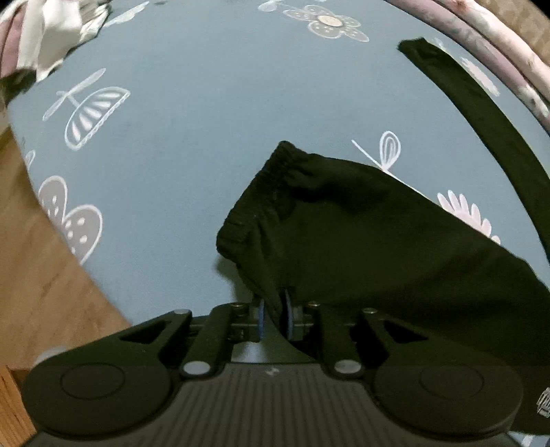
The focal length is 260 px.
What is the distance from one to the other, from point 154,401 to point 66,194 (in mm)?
261

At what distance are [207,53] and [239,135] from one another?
177mm

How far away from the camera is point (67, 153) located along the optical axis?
0.221 m

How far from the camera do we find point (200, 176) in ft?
0.732

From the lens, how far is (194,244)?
20.2 centimetres

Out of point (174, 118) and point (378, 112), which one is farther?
point (378, 112)

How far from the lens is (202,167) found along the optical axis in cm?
22.6

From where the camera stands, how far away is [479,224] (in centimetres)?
24.3

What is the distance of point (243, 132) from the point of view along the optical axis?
24.4 cm

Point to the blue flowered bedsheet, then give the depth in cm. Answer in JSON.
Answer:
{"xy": [192, 113], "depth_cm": 24.9}

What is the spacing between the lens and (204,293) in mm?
190

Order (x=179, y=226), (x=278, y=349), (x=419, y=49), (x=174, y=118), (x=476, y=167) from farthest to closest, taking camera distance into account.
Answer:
(x=419, y=49), (x=476, y=167), (x=174, y=118), (x=179, y=226), (x=278, y=349)

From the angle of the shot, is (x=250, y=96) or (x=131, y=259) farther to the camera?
(x=250, y=96)

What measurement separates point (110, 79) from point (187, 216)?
0.267 metres

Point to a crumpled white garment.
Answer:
(52, 37)

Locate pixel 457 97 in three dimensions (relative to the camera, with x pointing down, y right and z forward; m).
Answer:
(-0.244, 0.341, 0.329)

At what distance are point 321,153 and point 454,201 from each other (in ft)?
0.573

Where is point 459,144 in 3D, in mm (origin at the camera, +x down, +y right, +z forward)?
(-129, 280, 290)

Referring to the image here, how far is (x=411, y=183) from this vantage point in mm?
245
